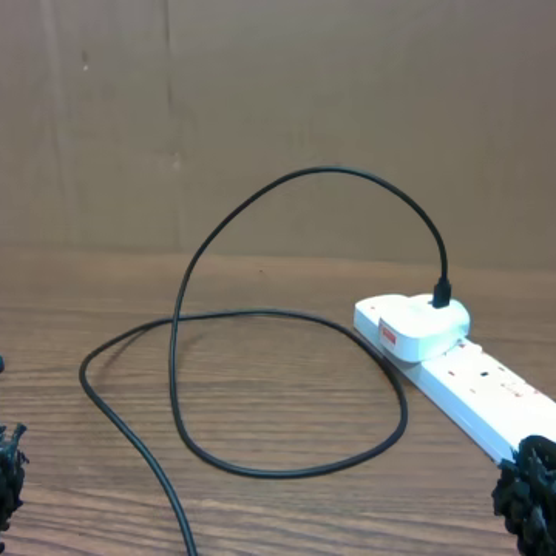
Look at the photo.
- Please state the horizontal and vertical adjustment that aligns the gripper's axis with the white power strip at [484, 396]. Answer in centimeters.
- 14.9 cm right, 15.4 cm down.
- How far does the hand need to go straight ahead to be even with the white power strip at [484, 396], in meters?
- 0.216 m.
